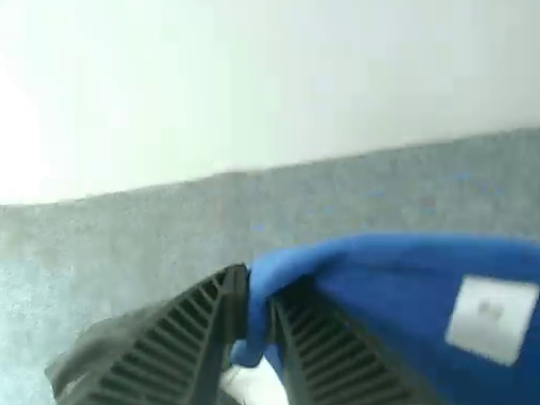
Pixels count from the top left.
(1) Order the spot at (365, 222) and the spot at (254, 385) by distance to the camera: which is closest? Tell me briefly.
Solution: The spot at (254, 385) is closer to the camera.
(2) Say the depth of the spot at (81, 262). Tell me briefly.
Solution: Maybe 54.9 cm.
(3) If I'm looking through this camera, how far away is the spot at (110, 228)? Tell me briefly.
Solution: Somewhere near 58.0 cm.
